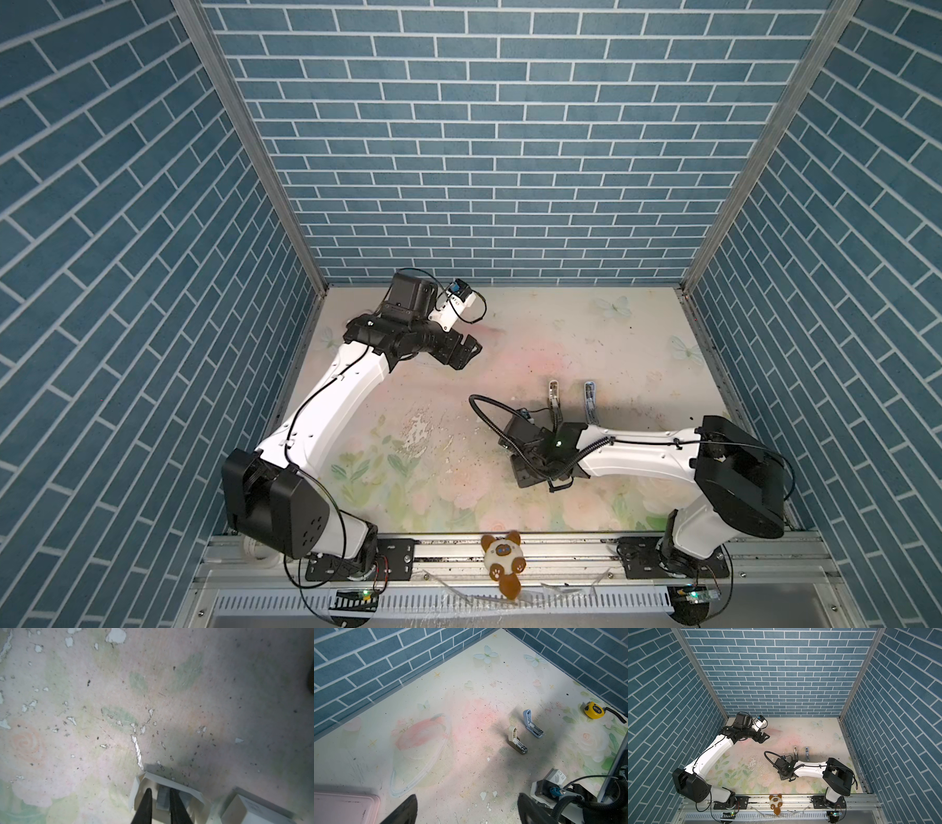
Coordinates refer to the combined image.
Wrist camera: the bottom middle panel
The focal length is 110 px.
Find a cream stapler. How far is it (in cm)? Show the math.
Position in the image: (517, 741)
Edges: (508, 728), (522, 754)
Apparent size = sqrt((522 - 508)**2 + (754 - 728)**2) = 30 px
Actual size ~ 9.7 cm
Depth = focal length * actual size / apparent size = 110 * 9.7 / 30 = 35.6 cm
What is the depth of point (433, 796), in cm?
31.0
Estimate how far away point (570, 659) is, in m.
0.51
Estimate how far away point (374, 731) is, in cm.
36.0
